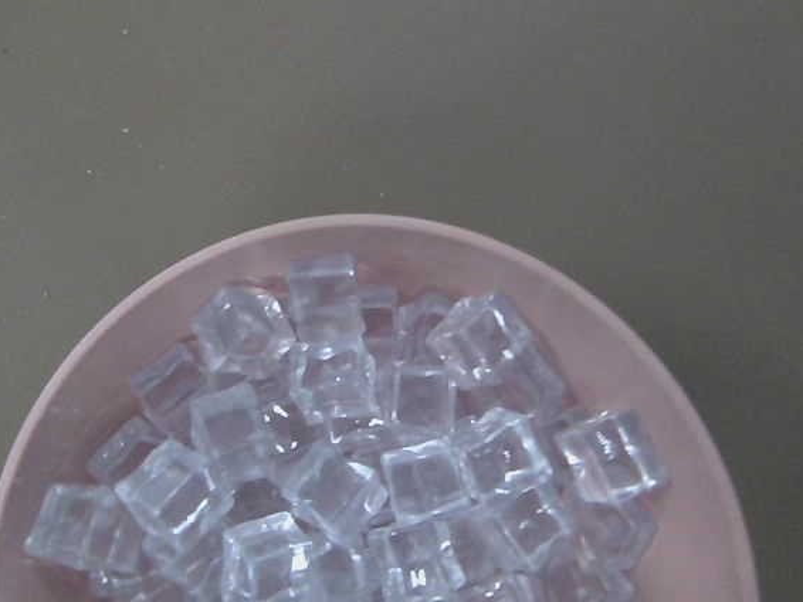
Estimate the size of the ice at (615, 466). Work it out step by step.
Physical size ~ 2.7 cm
Edges: (594, 418), (630, 498)
Size in the image = sqrt((630 - 594)**2 + (498 - 418)**2) = 88 px
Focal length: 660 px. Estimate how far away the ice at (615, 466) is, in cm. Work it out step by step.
Depth = focal length * physical size / size in the image = 660 * 2.7 / 88 = 20.3 cm
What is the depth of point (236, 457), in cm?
21.1
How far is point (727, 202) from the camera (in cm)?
28.8
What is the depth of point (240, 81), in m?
0.310
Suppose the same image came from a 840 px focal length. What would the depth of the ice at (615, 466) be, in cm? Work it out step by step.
Depth = focal length * physical size / size in the image = 840 * 2.7 / 88 = 25.8 cm
